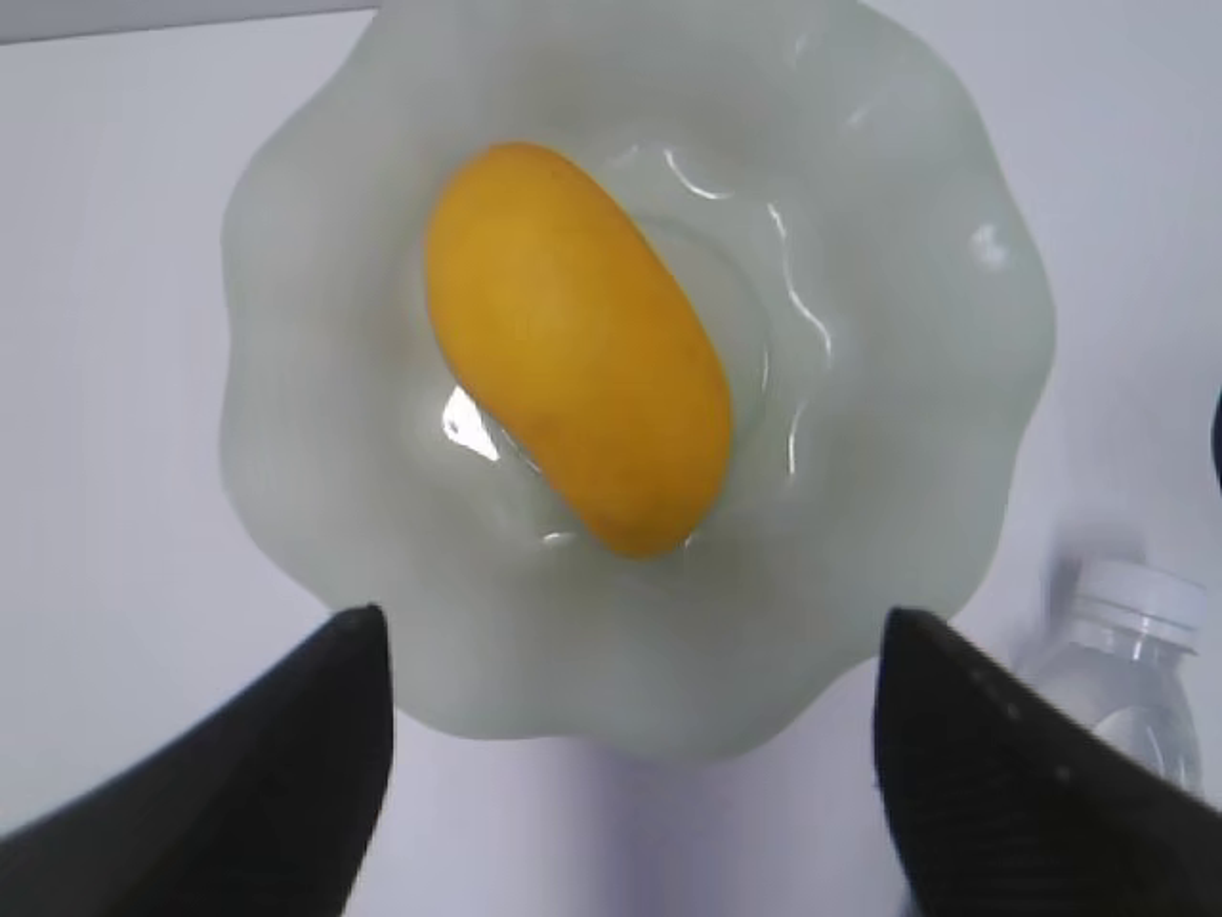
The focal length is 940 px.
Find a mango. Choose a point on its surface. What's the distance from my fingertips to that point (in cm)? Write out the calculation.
Where the fingertips would meet: pixel (632, 704), depth ≈ 12.0 cm
Mango: pixel (566, 325), depth ≈ 23.6 cm
Forward = object depth − fingertip depth = 23.6 − 12.0 = 11.6 cm
Right of the fingertips ≈ -1.4 cm
Down from the fingertips ≈ -6.1 cm
Distance = √(forward² + right² + down²) = √(11.6² + (-1.4)² + (-6.1)²) = 13.2 cm
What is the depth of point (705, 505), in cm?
25.1
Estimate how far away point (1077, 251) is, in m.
0.300
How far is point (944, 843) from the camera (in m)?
0.099
